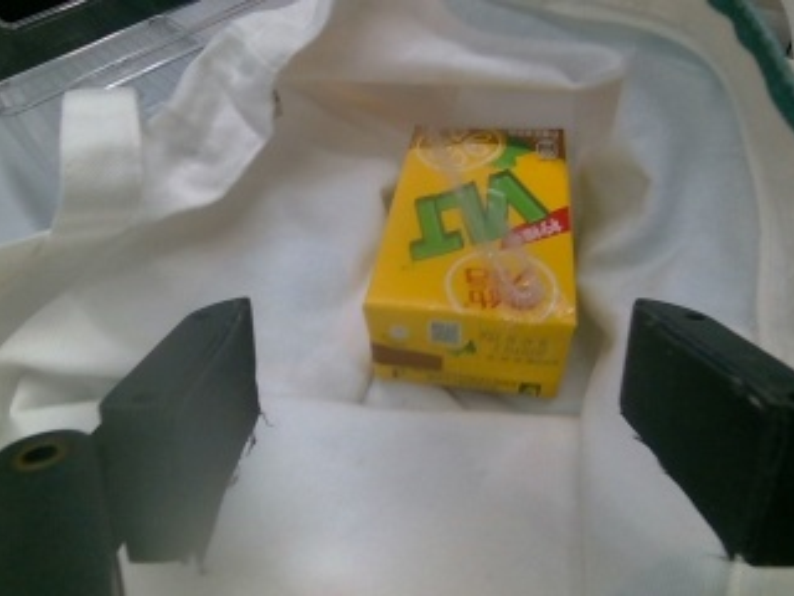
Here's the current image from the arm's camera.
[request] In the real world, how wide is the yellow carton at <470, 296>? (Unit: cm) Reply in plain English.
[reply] From the image, the width of the yellow carton at <470, 296> is estimated at 6 centimeters.
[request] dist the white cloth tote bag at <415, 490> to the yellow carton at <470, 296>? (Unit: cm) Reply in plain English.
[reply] The real-world distance between the white cloth tote bag at <415, 490> and the yellow carton at <470, 296> is approximately 6 centimeters.
